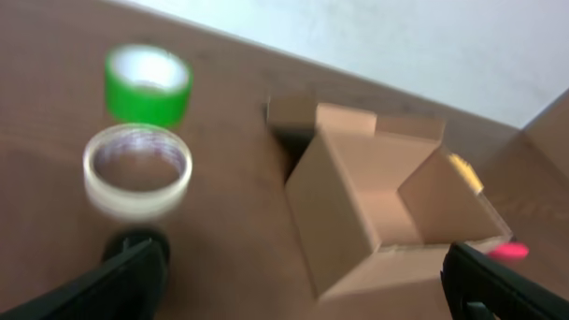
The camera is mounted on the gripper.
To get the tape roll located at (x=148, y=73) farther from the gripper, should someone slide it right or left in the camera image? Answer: Left
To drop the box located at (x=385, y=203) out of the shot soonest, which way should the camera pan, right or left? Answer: Left
